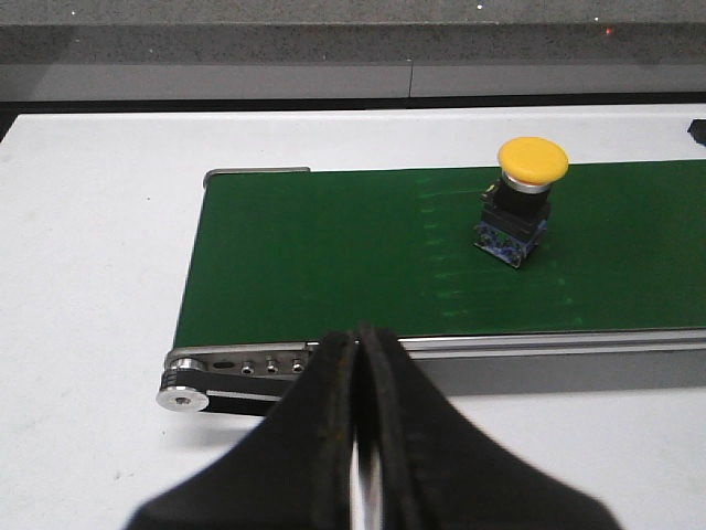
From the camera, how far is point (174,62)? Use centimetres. around 53.7 centimetres
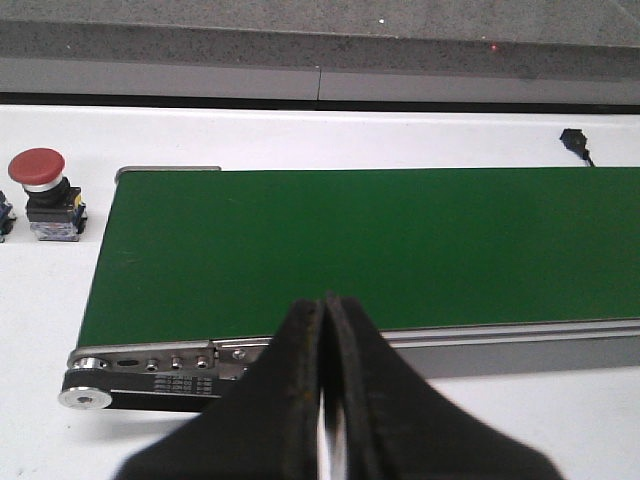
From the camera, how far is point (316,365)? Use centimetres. around 8.9 centimetres
